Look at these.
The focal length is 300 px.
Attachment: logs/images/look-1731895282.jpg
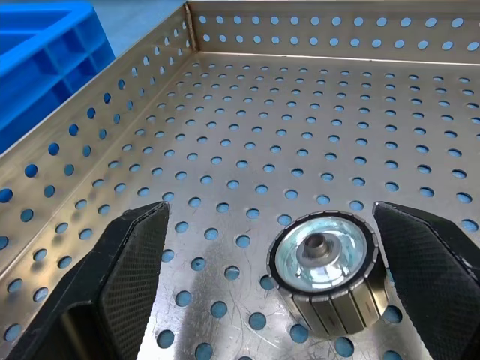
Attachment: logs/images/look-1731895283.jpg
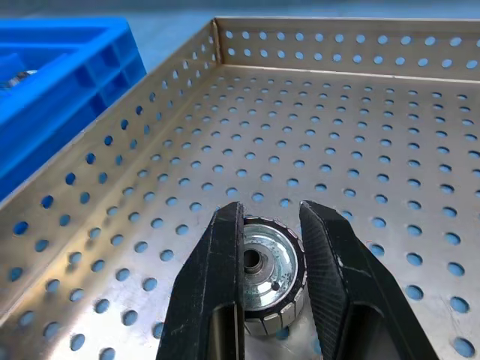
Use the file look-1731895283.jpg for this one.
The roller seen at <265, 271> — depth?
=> ~3.8 in
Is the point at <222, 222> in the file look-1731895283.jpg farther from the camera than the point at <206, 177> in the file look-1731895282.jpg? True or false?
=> False
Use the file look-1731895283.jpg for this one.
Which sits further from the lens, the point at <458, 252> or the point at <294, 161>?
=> The point at <294, 161>
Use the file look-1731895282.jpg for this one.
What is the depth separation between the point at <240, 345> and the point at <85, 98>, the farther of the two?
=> ~2.2 in
